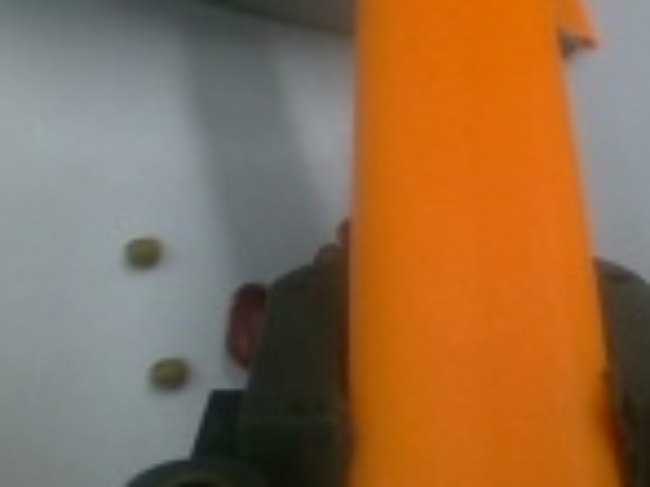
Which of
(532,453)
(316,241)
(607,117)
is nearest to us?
(532,453)

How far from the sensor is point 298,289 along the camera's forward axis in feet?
0.329

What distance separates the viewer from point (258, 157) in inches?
6.90

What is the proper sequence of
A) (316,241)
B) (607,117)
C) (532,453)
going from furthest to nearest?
(607,117) → (316,241) → (532,453)

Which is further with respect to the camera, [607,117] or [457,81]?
[607,117]

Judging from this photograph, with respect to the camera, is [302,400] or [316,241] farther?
[316,241]

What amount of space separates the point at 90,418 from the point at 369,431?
0.076 metres

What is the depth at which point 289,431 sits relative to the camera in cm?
7.7

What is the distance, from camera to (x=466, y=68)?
0.273ft

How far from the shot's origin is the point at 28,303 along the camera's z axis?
154 mm

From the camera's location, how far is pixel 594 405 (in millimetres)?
78

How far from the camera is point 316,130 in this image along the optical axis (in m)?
0.180

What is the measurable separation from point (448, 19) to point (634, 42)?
0.442 ft

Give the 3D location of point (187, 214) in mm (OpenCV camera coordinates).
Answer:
(-23, -5, 167)

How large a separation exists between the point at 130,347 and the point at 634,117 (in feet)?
0.360

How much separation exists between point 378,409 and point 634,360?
2.3 cm

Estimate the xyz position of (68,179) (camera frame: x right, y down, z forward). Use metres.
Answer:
(-0.044, -0.011, 0.168)

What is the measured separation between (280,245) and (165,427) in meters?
0.038

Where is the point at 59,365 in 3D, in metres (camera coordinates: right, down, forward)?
(-0.040, 0.019, 0.148)

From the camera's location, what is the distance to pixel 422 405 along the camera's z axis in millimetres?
79

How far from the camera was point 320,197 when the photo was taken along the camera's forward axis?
0.172 m

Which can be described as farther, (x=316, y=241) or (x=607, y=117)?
(x=607, y=117)
